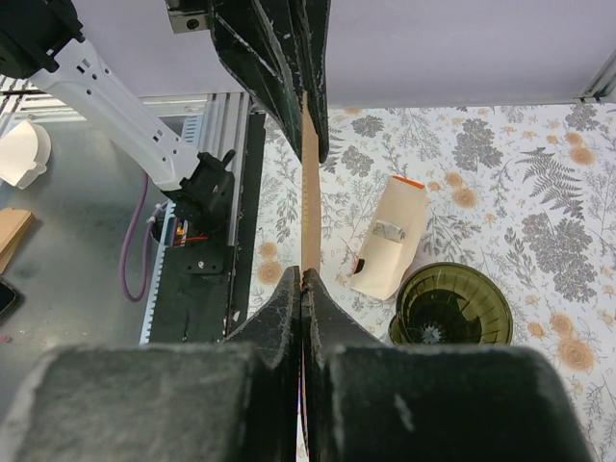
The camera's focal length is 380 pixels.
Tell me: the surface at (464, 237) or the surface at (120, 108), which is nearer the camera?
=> the surface at (120, 108)
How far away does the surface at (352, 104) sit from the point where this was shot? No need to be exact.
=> approx. 32 inches
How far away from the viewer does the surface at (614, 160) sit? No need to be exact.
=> approx. 26 inches
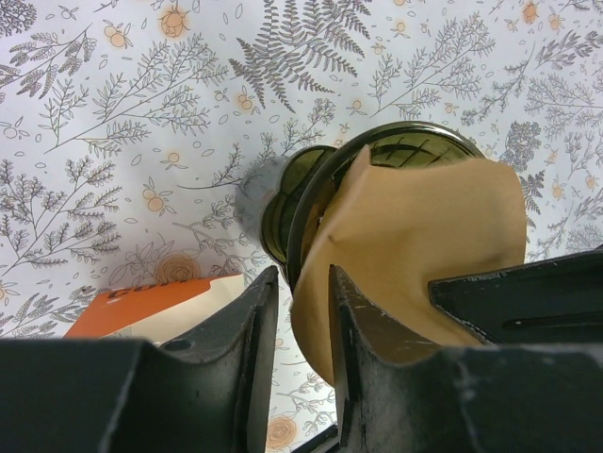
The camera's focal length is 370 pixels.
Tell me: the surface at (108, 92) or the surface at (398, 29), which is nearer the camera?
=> the surface at (108, 92)
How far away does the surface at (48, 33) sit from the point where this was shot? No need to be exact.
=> approx. 11 inches
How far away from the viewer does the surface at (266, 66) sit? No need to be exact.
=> approx. 13 inches
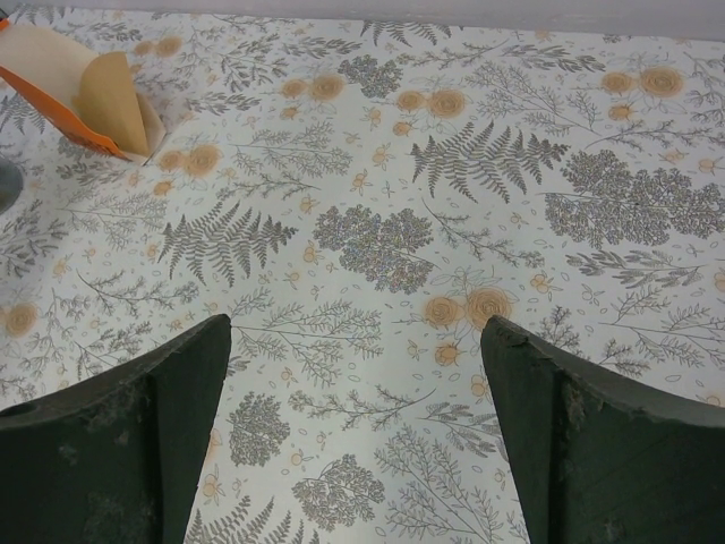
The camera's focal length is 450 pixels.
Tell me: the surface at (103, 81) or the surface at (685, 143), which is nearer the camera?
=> the surface at (685, 143)
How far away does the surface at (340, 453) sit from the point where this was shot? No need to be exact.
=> approx. 15 inches
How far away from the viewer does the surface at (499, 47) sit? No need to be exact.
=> approx. 20 inches
